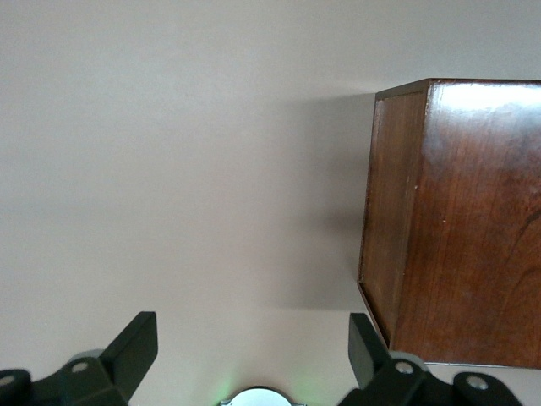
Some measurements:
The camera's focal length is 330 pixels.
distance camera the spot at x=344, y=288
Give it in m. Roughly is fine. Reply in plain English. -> The spot at x=344, y=288 lies at roughly 0.62 m from the camera.
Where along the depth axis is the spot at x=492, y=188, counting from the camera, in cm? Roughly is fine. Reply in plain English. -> Along the camera's viewing axis, the spot at x=492, y=188 is 36 cm out.
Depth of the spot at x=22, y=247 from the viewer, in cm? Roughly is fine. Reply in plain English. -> From the viewpoint of this photo, the spot at x=22, y=247 is 63 cm away.
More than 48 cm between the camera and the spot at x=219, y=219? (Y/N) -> Y.
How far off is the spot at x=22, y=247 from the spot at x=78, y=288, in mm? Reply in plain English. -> The straight-line distance between the spot at x=78, y=288 and the spot at x=22, y=247 is 129 mm.
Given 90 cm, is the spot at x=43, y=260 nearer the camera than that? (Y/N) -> Y.
